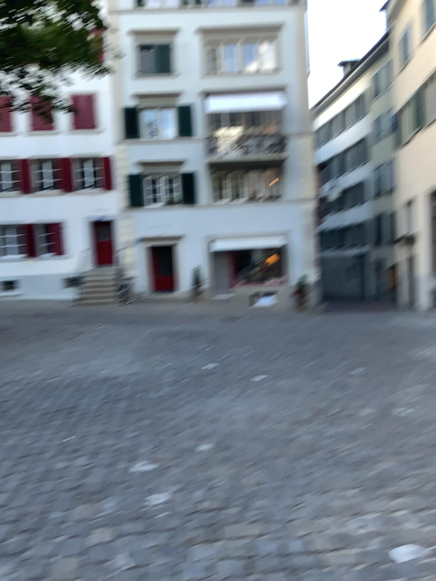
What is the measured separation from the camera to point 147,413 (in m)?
4.19

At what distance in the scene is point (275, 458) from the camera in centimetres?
323

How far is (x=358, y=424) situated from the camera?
386 centimetres

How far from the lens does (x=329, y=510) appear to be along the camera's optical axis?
2529mm

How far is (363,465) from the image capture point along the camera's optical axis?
3.08 m

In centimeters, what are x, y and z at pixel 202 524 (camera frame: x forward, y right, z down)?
(241, -7, 120)

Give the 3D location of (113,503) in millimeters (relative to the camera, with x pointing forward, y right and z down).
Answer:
(2650, -570, 1211)

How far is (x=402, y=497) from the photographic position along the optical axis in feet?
8.74

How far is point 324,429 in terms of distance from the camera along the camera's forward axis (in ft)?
12.5

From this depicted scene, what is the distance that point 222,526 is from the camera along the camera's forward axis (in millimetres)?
2387

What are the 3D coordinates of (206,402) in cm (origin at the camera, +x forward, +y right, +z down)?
(452, -10, 111)

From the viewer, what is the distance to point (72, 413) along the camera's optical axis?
4.22 m

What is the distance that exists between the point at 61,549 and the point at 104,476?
72 centimetres

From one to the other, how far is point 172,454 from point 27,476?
93 centimetres

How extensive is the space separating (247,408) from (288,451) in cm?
102
